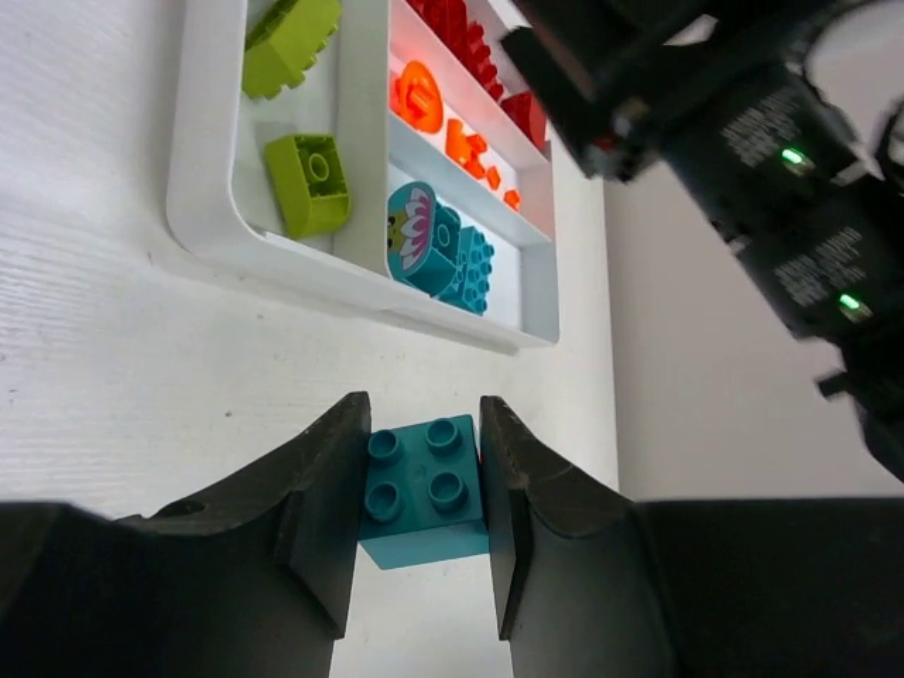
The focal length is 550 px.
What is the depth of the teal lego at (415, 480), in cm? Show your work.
Actual span ≈ 3.6 cm
Edges: (409, 425), (426, 562)
Span in the image = √((426 − 409)² + (562 − 425)²) = 138 px
Depth = focal length × actual span ÷ span in the image = 550 × 3.6 ÷ 138 = 14.3 cm
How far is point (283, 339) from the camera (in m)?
0.27
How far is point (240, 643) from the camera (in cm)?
6.3
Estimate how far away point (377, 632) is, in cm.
31.3
